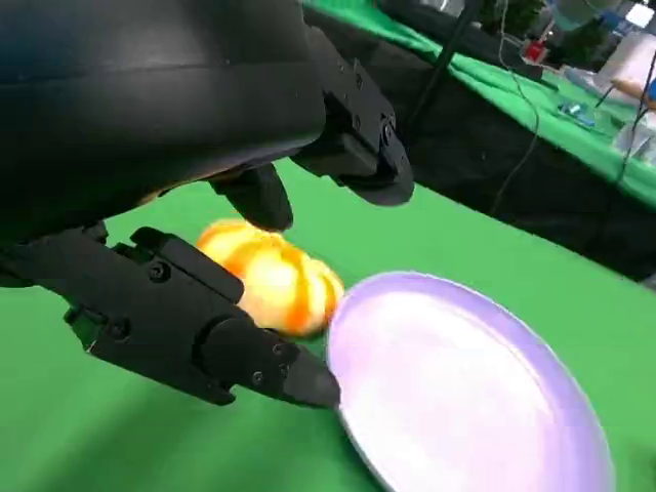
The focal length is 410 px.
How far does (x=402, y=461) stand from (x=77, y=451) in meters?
0.162

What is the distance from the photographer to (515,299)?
0.400m

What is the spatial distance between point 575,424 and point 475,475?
0.294 ft

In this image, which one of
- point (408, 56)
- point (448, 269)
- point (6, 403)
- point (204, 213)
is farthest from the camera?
point (408, 56)

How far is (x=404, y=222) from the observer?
1.449 ft

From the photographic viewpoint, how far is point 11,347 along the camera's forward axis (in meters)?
0.204

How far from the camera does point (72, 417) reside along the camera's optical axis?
7.44 inches

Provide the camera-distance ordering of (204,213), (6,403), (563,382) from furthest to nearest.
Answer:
(204,213)
(563,382)
(6,403)

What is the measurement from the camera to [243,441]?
0.681 feet

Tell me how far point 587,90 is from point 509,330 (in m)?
1.209

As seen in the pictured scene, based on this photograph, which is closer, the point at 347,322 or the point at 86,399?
the point at 86,399

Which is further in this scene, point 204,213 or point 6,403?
point 204,213

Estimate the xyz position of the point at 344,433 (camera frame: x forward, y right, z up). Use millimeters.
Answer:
(230, 7, -107)

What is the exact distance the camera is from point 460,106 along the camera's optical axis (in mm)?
772

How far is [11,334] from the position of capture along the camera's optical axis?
20.8 cm

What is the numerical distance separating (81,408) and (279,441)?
9.9 centimetres

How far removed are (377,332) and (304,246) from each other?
0.105m

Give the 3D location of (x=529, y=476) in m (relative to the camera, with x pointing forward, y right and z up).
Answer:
(0.244, 0.120, -0.141)

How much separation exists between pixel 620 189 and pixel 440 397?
2.351 feet

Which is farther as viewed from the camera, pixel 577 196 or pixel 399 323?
pixel 577 196

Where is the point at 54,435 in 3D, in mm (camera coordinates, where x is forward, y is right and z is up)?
(181, -127, -86)

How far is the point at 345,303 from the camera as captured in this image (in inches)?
10.27

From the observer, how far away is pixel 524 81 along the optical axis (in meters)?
0.907
